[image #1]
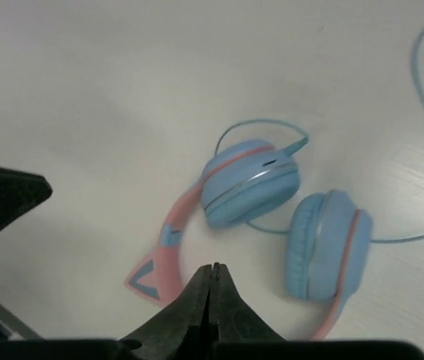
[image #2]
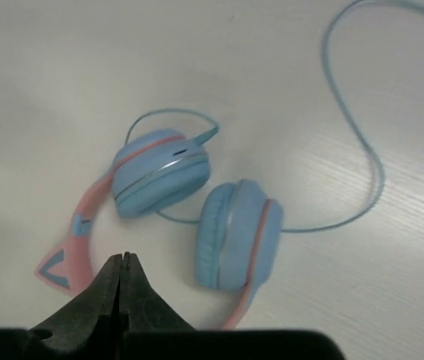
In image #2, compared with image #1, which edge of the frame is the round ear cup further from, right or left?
right
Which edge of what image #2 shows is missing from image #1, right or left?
right
